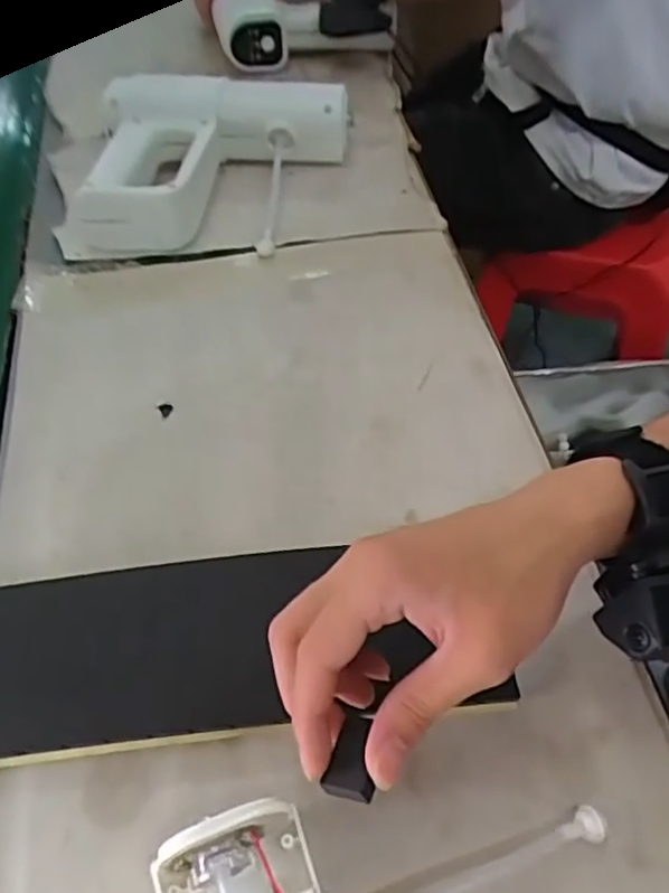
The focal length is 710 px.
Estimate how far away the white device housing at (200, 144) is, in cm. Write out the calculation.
Edges: (64, 256), (344, 86)
Real size ≈ 26.9 cm
Apparent size = √((344 - 64)² + (256 - 86)²) = 328 px
Depth = focal length × real size / apparent size = 710 × 26.9 / 328 = 58.2 cm
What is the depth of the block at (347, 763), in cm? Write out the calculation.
Edges: (370, 718), (339, 797)
Real size ≈ 3.3 cm
Apparent size = √((370 - 339)² + (797 - 718)²) = 85 px
Depth = focal length × real size / apparent size = 710 × 3.3 / 85 = 27.6 cm
